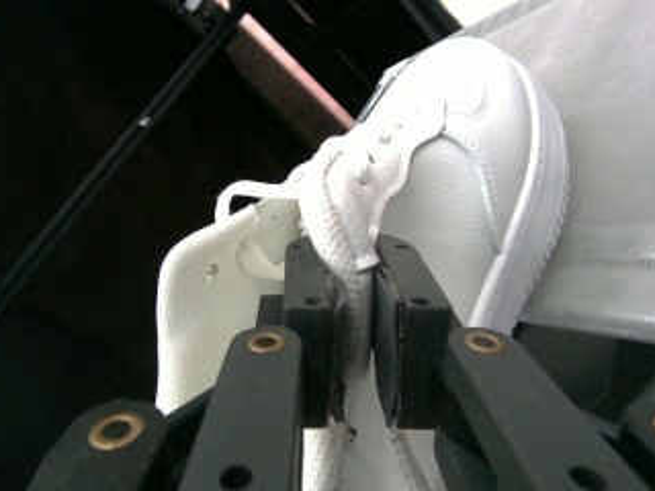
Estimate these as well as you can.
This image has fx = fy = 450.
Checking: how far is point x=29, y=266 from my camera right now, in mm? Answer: 955 mm, roughly.
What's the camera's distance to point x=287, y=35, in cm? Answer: About 129.6 cm from the camera.
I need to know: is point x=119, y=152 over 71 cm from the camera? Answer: Yes
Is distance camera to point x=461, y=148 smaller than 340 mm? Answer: Yes
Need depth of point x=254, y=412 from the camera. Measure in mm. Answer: Its depth is about 58 mm.
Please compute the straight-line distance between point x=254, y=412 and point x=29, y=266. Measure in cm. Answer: ~111.0 cm
